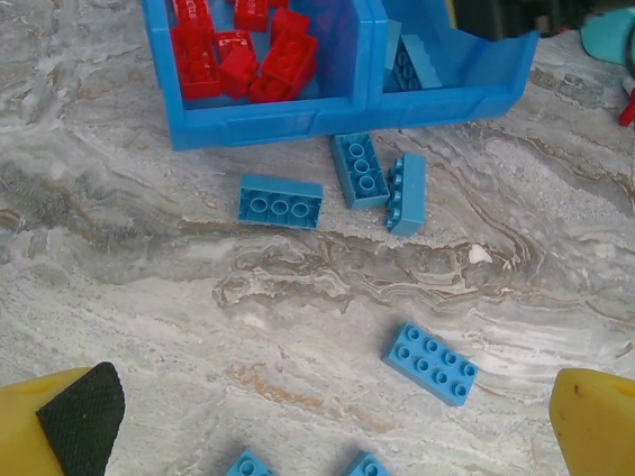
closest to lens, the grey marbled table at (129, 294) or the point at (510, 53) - The grey marbled table at (129, 294).
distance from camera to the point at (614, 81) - 0.503 meters.
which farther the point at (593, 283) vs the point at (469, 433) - The point at (593, 283).
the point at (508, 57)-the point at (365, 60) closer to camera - The point at (365, 60).
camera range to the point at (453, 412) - 0.330 meters.
